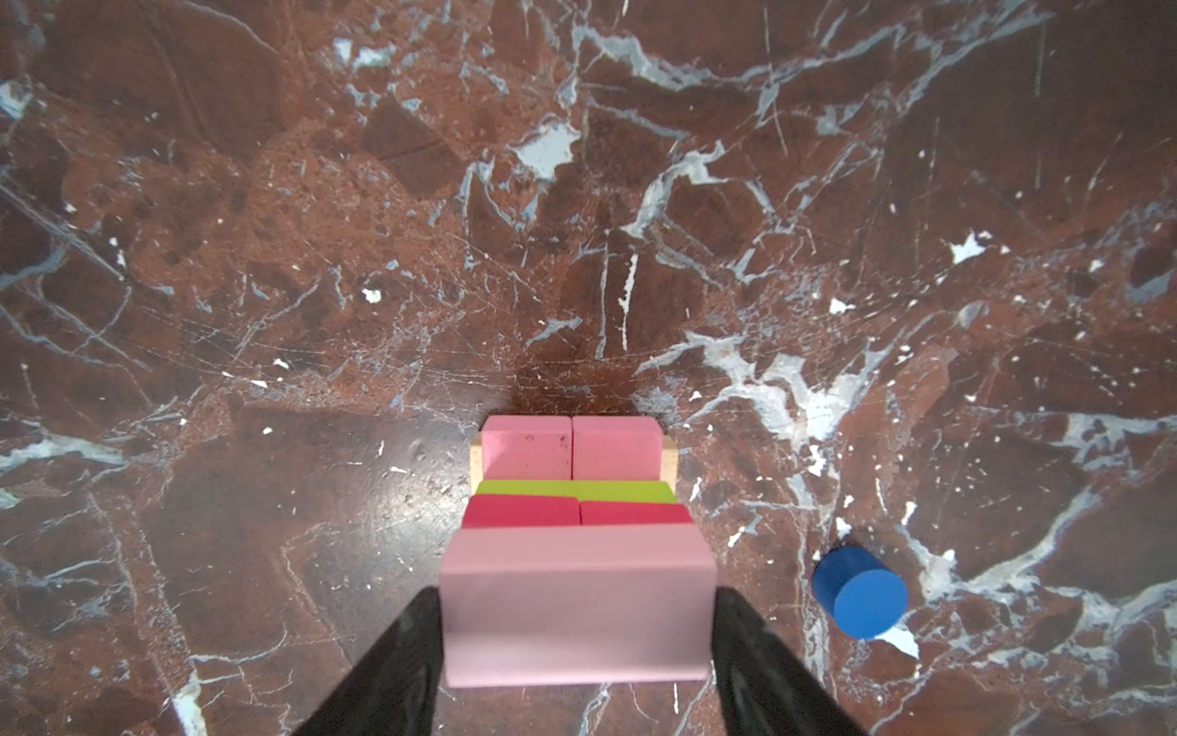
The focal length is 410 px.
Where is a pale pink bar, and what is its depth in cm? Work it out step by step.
Location: (566, 604)
Edge pixels: (442, 608), (713, 602)
Span in the image = √((713 − 442)² + (608 − 602)²) = 271 px
Physical span ≈ 5.9 cm
Distance from the camera = focal length × physical span / span in the image = 410 × 5.9 / 271 = 8.9 cm
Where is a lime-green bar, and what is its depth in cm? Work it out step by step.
Location: (631, 492)
Edge pixels: (477, 489), (673, 492)
Span in the image = √((673 − 477)² + (492 − 489)²) = 196 px
Physical span ≈ 5.9 cm
Distance from the camera = focal length × physical span / span in the image = 410 × 5.9 / 196 = 12.3 cm
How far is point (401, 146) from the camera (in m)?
0.14
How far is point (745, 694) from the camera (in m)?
0.08
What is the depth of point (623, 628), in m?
0.09
